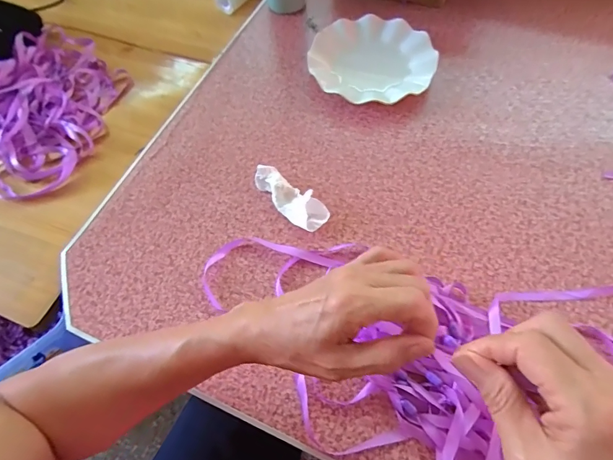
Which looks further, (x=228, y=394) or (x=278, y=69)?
(x=278, y=69)

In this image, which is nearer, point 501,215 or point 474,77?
point 501,215

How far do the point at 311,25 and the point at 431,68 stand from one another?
0.717 ft

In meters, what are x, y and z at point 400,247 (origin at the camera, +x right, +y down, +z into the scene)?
(0.108, 0.019, 0.434)

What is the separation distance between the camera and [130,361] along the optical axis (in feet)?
0.97

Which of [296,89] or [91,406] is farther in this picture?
[296,89]

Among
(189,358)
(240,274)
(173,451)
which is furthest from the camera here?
(173,451)

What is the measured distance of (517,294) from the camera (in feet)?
1.31

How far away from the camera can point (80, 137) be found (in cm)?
53.2

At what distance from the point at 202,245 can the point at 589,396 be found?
0.37m

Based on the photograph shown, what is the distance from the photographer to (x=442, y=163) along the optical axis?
1.587ft

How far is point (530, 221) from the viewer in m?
0.44

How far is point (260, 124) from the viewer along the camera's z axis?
0.53m

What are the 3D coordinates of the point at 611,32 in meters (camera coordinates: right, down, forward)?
(0.477, -0.309, 0.586)

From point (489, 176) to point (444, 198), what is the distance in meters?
0.07

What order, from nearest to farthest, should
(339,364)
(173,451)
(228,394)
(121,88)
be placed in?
(339,364) → (228,394) → (173,451) → (121,88)

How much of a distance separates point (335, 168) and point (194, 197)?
0.18m

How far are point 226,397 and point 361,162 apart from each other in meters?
0.31

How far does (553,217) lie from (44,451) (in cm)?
53.7

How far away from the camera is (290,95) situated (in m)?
0.55

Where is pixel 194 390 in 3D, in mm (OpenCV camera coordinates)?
(-108, 154, 371)

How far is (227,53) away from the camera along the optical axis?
587mm

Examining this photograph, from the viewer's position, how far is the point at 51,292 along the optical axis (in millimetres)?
465
